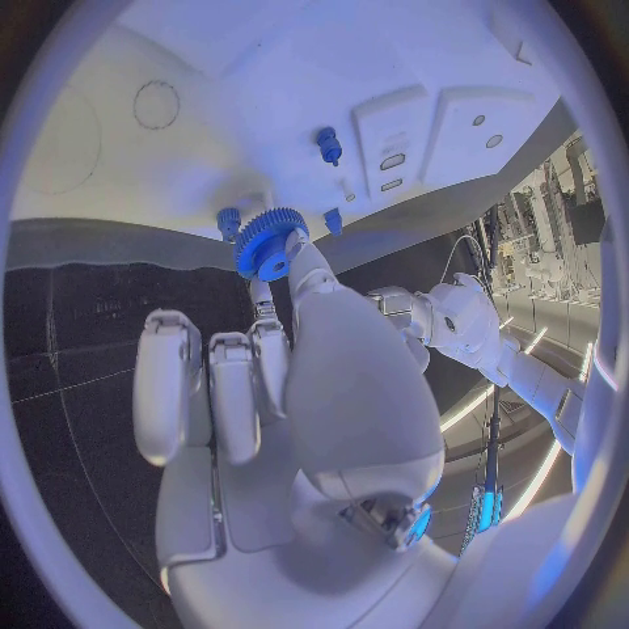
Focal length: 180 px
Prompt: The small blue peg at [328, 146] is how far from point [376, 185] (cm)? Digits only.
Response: 8.7

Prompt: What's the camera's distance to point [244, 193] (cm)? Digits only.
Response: 13.2

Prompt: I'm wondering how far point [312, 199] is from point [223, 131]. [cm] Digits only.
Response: 11.5

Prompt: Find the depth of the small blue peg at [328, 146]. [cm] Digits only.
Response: 9.7

